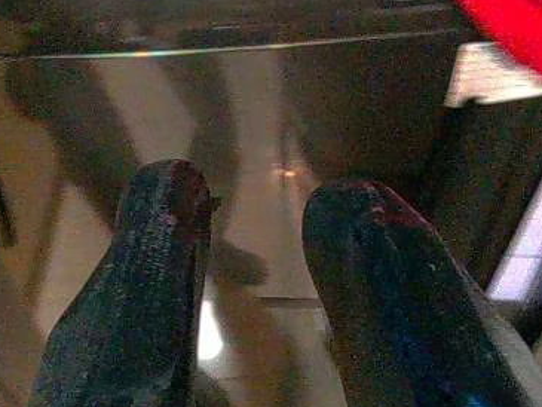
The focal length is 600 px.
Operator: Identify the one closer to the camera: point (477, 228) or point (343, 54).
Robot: Out of point (477, 228) and point (343, 54), closest to the camera is point (343, 54).
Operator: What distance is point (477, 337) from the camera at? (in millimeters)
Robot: The distance from the camera to point (477, 337) is 65 mm.
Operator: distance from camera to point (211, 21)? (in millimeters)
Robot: Measured from the camera, point (211, 21) is 308 mm away.
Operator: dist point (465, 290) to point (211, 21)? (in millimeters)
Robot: Measured in 3D, the distance from point (465, 290) to point (211, 21) is 265 mm.
